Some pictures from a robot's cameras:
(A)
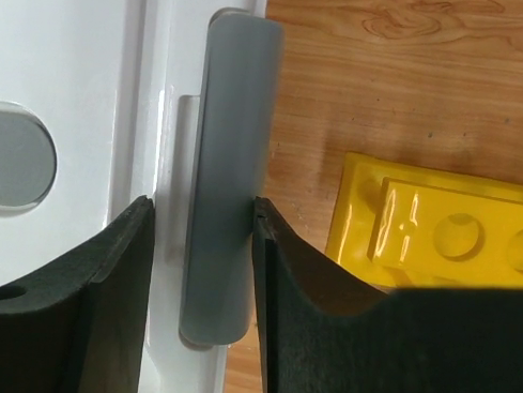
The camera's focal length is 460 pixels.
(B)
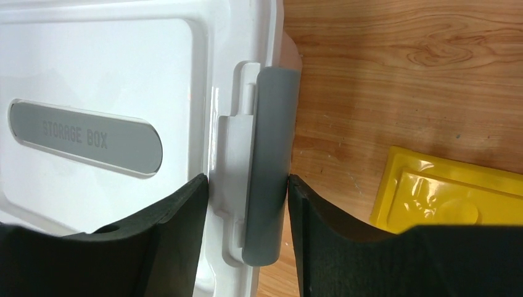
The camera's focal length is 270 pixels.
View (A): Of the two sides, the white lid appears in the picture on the left.
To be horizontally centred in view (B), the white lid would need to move right.
